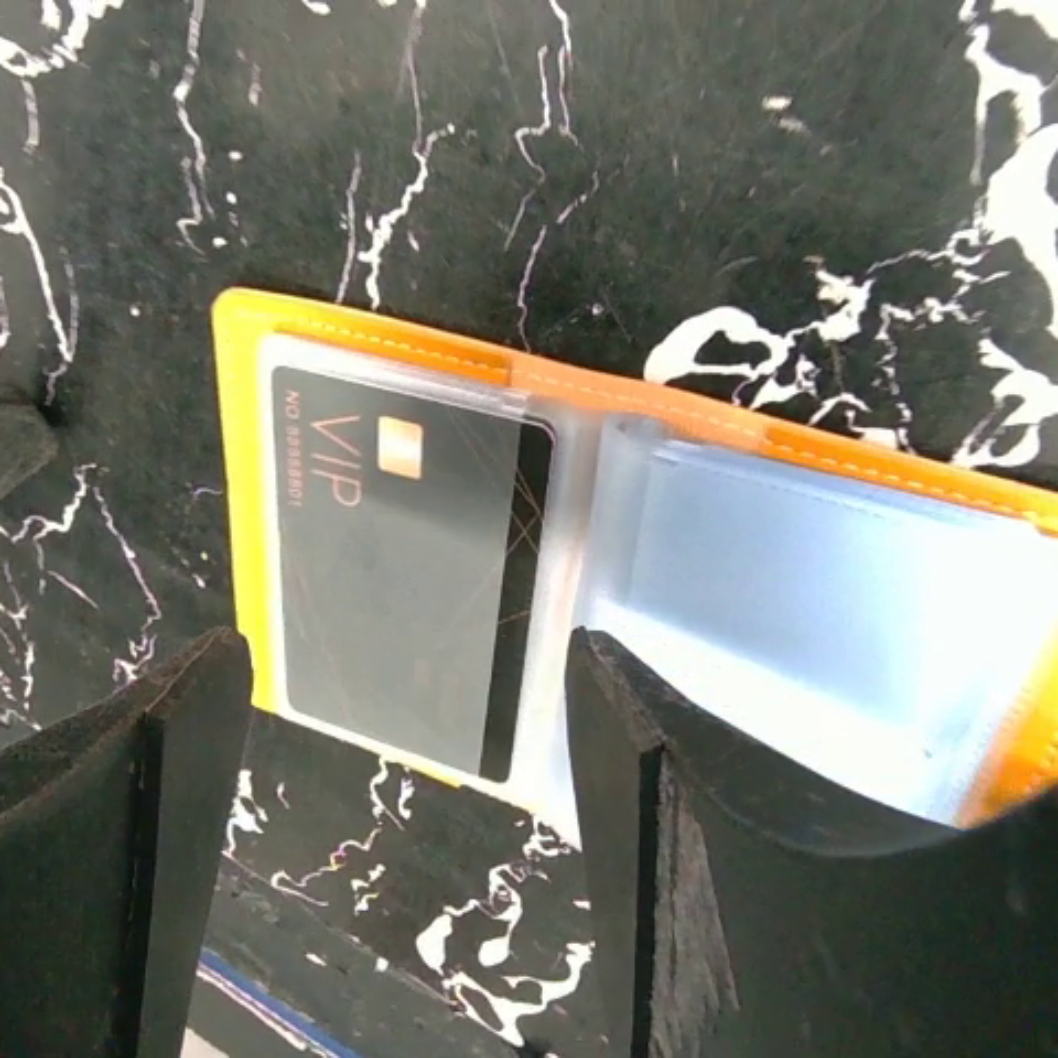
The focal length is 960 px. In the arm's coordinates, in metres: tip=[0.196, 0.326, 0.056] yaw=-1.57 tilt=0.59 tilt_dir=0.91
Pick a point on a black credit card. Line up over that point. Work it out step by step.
Black credit card: pixel (406, 472)
Spot straight below the gripper: (489, 557)
Offset right in the picture: about -0.016 m
Offset up in the picture: about 0.014 m
Picture right, in the arm's axes = (cos(yaw), sin(yaw)) = (cos(-1.57), sin(-1.57)) = (0.001, -1.000)
Picture up, in the arm's axes = (-sin(yaw), cos(yaw)) = (1.000, 0.001)
Move = offset right * picture right + offset up * picture up = -0.016 * (0.001, -1.000) + 0.014 * (1.000, 0.001) = (0.014, 0.016) m
Goal = tip + move = (0.196, 0.326) + (0.014, 0.016) = (0.210, 0.342) m
Length of the move = sqrt(0.014^2 + 0.016^2) = 0.021 m
Lined up to begin with (within 0.02 m)? 0.021 >= 0.02, so no
